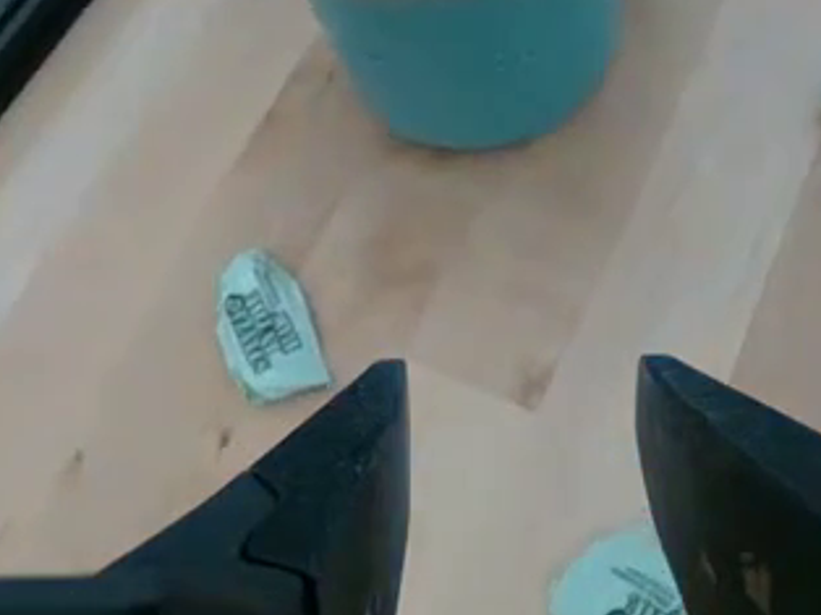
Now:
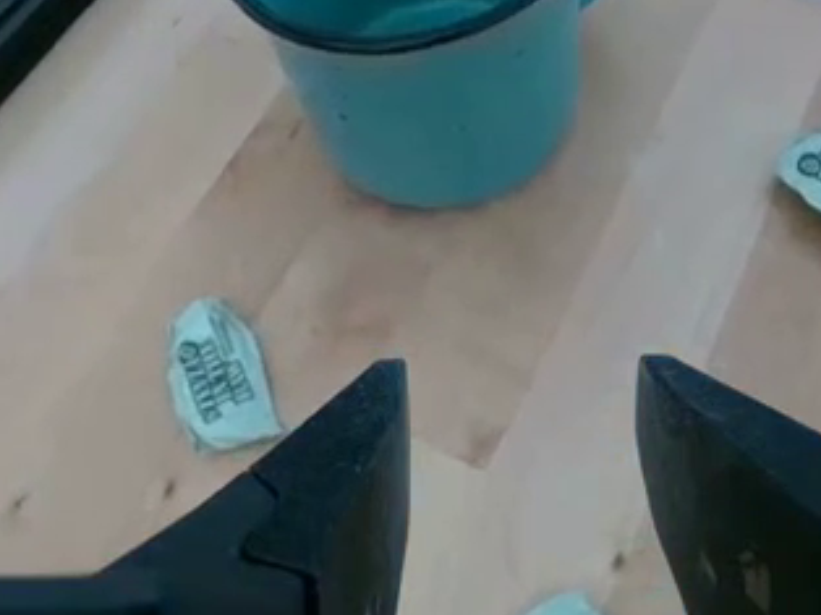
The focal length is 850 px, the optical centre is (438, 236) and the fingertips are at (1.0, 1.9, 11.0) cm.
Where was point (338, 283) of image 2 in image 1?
[381, 230]
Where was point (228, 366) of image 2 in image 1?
[275, 317]
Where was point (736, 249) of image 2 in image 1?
[788, 179]
